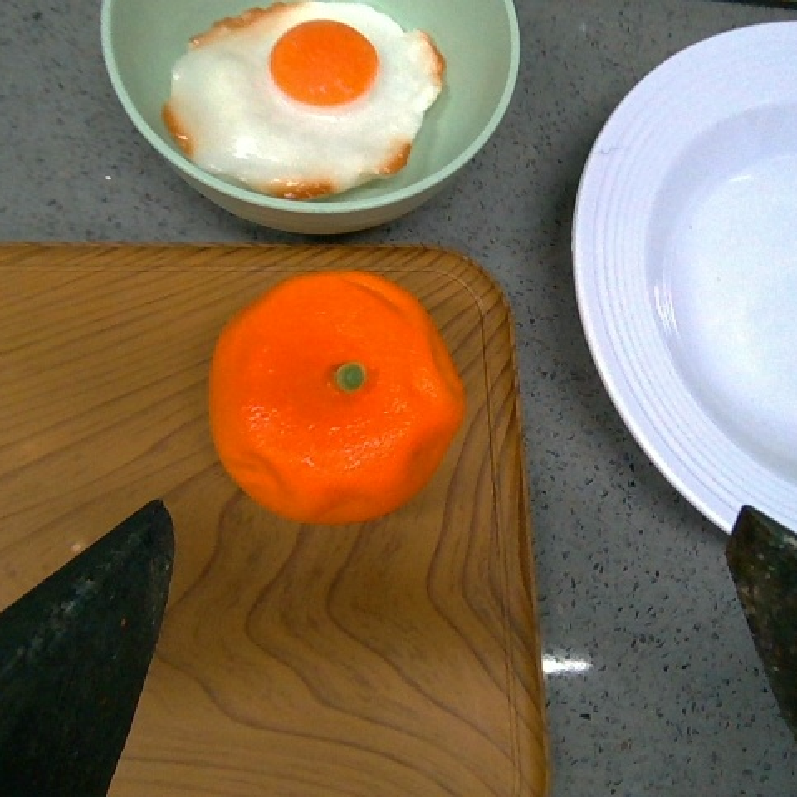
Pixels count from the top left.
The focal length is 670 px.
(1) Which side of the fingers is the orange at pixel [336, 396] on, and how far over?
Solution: About 2.2 cm to the left.
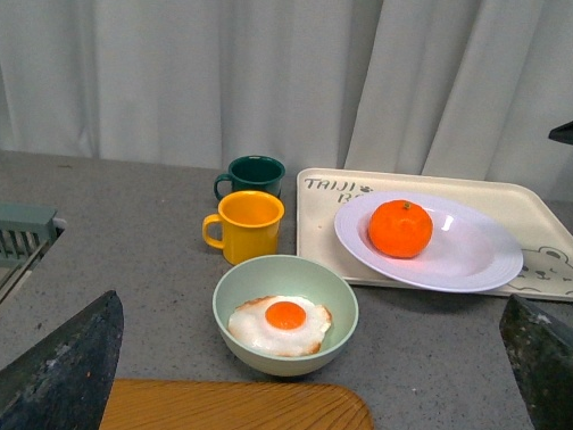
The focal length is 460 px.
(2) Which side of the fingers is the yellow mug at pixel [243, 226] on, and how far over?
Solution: About 3.5 cm to the left.
